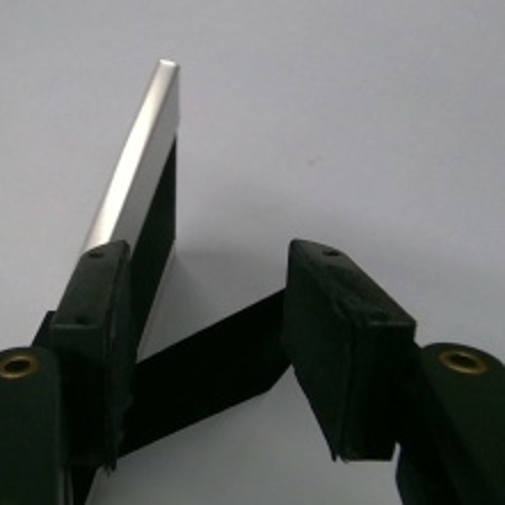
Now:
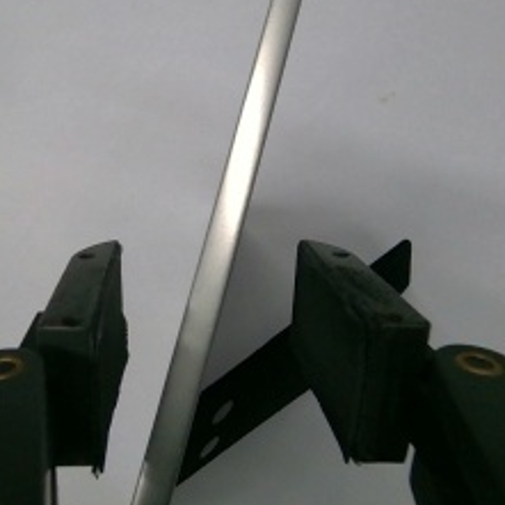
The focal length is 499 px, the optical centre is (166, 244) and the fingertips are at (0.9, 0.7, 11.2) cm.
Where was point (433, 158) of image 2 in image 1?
[353, 213]
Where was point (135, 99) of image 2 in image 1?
[101, 155]
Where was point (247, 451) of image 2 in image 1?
[173, 450]
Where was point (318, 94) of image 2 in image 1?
[256, 155]
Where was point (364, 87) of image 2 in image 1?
[295, 151]
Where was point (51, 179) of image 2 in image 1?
[23, 221]
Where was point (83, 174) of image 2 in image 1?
[52, 218]
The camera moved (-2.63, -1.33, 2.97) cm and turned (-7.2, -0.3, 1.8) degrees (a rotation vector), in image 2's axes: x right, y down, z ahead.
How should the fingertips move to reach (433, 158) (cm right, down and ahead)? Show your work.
In image 1: (353, 213)
Lens distortion: small
Corrected for the turn = (353, 213) rotated by (7.2, 0.3, -1.8) degrees = (357, 143)
Parallax in x = 357 - 433 = -76 px
Pixels from centre = 357 - 166 = 191 px
Depth = (focal length * move right - pixels from centre * move ahead) / parallax = (499 * (-2.63) - 191 * 2.97) / (-76) = (-1312.37 - 567.27) / (-76) = -1879.64 / (-76) = 24.7 cm
Right of the camera = (x - centre x) * depth / focal length = (433 - 166) * 24.7 / 499 = 13.2 cm
Down from the camera = (y - centre y) * depth / focal length = (158 - 244) * 24.7 / 499 = -4.3 cm
From the fingertips = (right, down, depth) - fingertips = (13.2, -4.3, 24.7) - (0.9, 0.7, 11.2) = (12.3, -5.0, 13.5) cm
Between the fingers? no
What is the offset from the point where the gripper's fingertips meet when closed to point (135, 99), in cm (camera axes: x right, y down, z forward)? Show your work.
In image 1: (101, 155)
Lens distortion: small
Corrected for the turn = (101, 155) rotated by (7.2, 0.3, -1.8) degrees = (98, 91)
Parallax in x = 98 - 135 = -37 px
Pixels from centre = 98 - 166 = -68 px
Depth = (focal length * move right - pixels from centre * move ahead) / parallax = (499 * (-2.63) - (-68) * 2.97) / (-37) = (-1312.37 - (-201.96)) / (-37) = -1110.41 / (-37) = 30.0 cm
Right of the camera = (x - centre x) * depth / focal length = (135 - 166) * 30.0 / 499 = -1.9 cm
Down from the camera = (y - centre y) * depth / focal length = (99 - 244) * 30.0 / 499 = -8.7 cm
From the fingertips = (right, down, depth) - fingertips = (-1.9, -8.7, 30.0) - (0.9, 0.7, 11.2) = (-2.8, -9.4, 18.8) cm
Between the fingers? no
